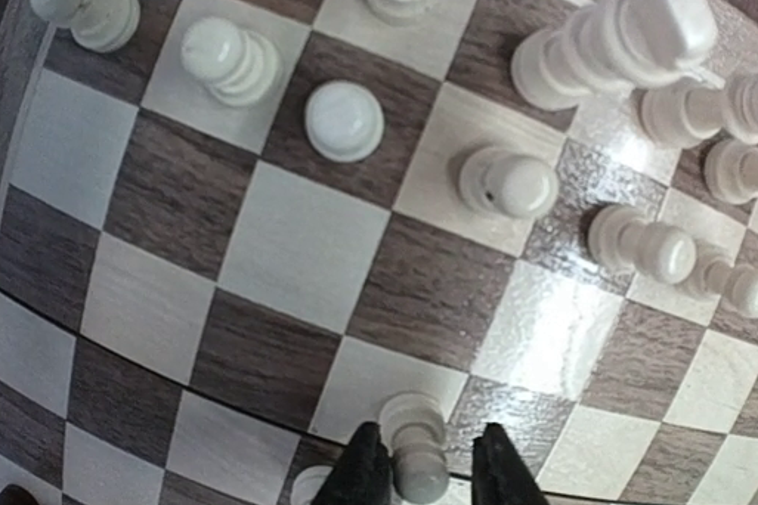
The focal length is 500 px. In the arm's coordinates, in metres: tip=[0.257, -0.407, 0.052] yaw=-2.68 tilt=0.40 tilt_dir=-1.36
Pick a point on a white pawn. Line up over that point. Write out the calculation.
White pawn: at (98, 9)
Spot straight below the gripper: (431, 445)
Gap right in the image ~ -0.069 m
Gap up in the image ~ 0.089 m
Image right, in the arm's axes = (cos(yaw), sin(yaw)) = (cos(-2.68), sin(-2.68)) = (-0.895, -0.445)
Image up, in the arm's axes = (-sin(yaw), cos(yaw)) = (0.445, -0.895)
Move = gap right * image right + gap up * image up = -0.069 * (-0.895, -0.445) + 0.089 * (0.445, -0.895) = (0.101, -0.049) m
New position = tip + move = (0.257, -0.407) + (0.101, -0.049) = (0.358, -0.456) m
Length of the move = sqrt(0.101**2 + (-0.049)**2) = 0.112 m
Lined up before moving (within 0.02 m)? 0.112 >= 0.02, so no
